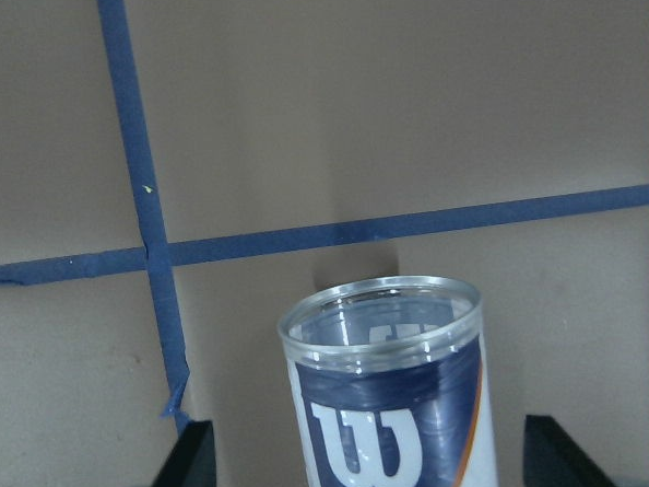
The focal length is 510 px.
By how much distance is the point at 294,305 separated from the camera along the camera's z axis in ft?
0.688

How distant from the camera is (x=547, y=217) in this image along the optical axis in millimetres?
230

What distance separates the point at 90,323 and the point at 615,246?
239 mm

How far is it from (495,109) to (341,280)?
101mm

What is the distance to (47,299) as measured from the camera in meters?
0.209

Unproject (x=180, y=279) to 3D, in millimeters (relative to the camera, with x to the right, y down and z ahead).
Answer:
(-61, 15, 214)

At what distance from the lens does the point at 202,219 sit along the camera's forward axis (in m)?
0.212

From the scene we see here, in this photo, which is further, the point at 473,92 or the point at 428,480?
the point at 473,92

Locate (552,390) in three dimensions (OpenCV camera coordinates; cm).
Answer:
(11.1, 7.1, 24.4)

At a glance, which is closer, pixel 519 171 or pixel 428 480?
pixel 428 480

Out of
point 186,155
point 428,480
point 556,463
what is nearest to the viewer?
point 556,463

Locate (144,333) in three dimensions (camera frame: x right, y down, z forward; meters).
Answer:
(-0.076, 0.038, 0.216)

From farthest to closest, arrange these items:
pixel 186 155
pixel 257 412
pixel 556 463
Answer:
pixel 257 412 → pixel 186 155 → pixel 556 463

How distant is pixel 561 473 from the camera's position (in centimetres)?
12.1

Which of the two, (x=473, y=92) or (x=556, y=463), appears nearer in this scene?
(x=556, y=463)

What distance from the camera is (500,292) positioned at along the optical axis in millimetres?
233

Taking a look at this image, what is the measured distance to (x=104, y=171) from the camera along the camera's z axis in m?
0.204

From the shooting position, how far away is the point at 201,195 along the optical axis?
21.0cm

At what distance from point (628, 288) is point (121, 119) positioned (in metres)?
0.241

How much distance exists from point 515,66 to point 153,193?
16.3cm

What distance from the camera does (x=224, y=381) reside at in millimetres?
223

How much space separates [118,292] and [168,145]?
6.5 centimetres

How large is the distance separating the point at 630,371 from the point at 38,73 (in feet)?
0.975
